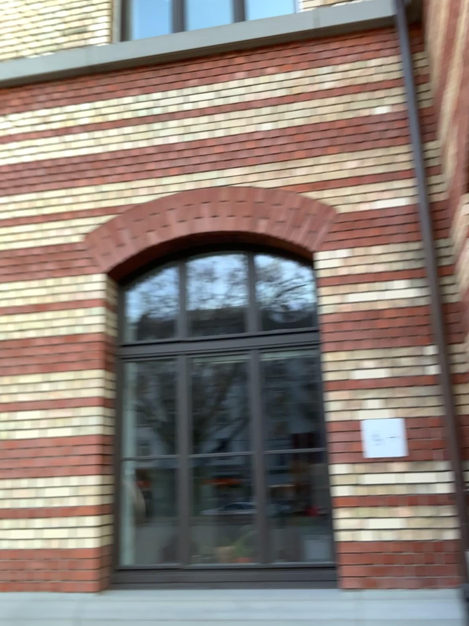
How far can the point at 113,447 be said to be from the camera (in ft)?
15.3

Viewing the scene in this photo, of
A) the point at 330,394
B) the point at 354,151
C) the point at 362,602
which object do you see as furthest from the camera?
the point at 354,151

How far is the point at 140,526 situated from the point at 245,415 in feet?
3.67

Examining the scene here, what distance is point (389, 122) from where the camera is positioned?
474 centimetres

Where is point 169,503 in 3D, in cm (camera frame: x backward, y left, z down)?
(-467, 48, 141)

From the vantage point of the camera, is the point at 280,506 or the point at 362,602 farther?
the point at 280,506

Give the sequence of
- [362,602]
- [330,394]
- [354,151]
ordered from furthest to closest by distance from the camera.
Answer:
[354,151] > [330,394] > [362,602]

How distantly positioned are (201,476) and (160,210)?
2.09m

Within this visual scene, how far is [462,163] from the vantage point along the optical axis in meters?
3.52

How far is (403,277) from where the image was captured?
4.47 meters

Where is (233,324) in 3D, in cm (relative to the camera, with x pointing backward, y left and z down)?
(-499, 0, 9)

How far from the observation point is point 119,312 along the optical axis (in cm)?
494

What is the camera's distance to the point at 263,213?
4.82 metres

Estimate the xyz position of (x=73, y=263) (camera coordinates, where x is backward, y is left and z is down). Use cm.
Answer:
(-501, 129, -40)

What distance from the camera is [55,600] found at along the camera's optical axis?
14.1ft

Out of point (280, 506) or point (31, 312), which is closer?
point (280, 506)

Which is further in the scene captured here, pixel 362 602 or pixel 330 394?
pixel 330 394

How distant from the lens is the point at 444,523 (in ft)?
13.0

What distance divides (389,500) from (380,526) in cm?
18

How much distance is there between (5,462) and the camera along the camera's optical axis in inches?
184

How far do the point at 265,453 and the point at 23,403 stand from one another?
6.15ft

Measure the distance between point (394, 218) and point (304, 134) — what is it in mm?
1026

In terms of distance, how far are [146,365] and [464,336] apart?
242 cm
